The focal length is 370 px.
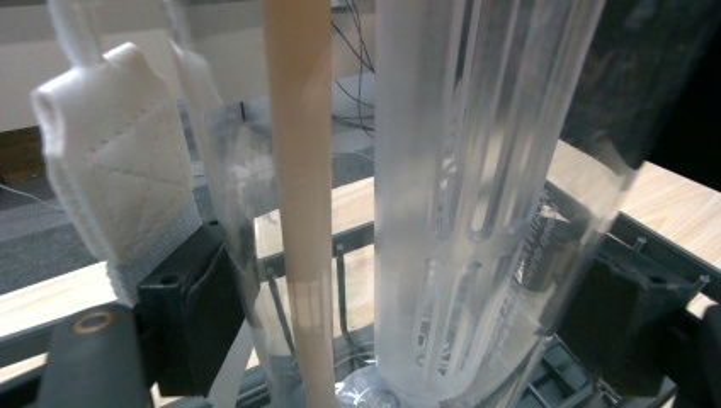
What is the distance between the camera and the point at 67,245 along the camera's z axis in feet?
3.81

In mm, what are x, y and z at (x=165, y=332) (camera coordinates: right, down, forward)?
(-34, 23, 65)

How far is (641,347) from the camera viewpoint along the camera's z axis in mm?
68

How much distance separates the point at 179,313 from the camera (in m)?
0.06

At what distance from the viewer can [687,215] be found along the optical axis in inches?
11.45

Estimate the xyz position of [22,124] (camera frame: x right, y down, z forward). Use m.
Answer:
(-1.067, -0.249, 1.160)

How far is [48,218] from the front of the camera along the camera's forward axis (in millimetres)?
1255

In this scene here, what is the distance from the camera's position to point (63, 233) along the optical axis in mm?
1200

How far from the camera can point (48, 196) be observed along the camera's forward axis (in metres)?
1.35

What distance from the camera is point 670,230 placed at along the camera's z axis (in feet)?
0.91

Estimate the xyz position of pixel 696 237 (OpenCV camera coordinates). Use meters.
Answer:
(0.251, 0.025, 0.271)

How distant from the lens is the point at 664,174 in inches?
13.21
